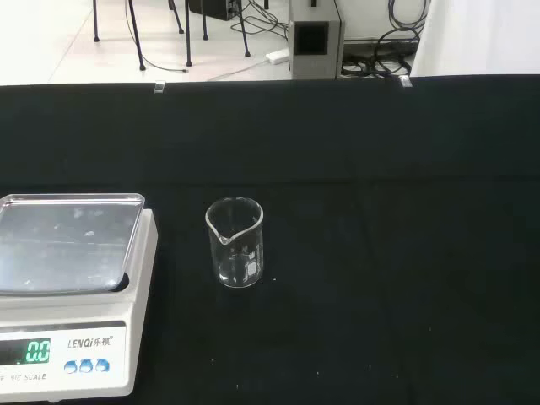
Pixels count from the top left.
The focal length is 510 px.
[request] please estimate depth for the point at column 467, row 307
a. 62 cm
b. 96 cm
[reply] a.
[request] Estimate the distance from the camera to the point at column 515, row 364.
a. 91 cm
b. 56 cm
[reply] b.
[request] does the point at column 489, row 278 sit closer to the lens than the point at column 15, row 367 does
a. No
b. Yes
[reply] a.
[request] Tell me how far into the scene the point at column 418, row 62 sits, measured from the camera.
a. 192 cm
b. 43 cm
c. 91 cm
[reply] a.
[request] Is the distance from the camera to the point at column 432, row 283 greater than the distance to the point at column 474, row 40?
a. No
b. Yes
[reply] a.
